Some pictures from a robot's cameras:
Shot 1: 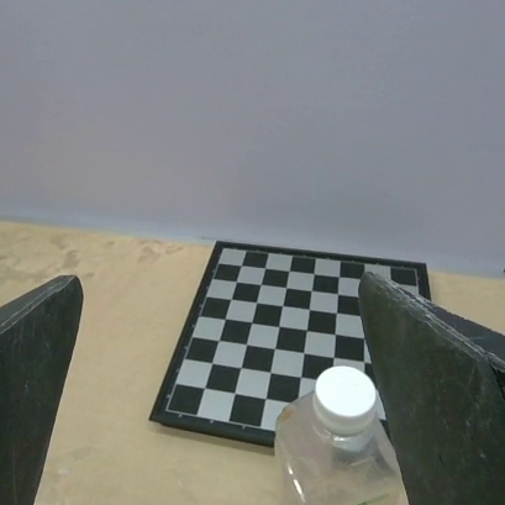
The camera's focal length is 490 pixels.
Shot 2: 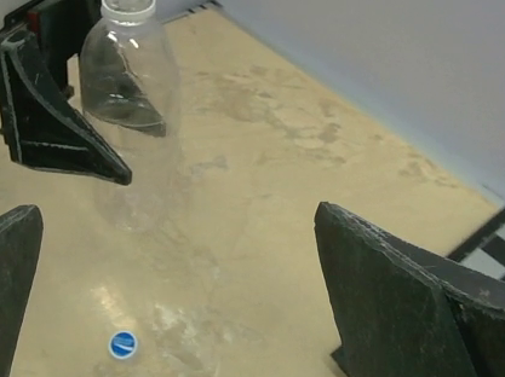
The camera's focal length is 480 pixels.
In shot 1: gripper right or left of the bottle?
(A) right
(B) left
(B) left
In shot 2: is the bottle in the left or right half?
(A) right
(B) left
(B) left
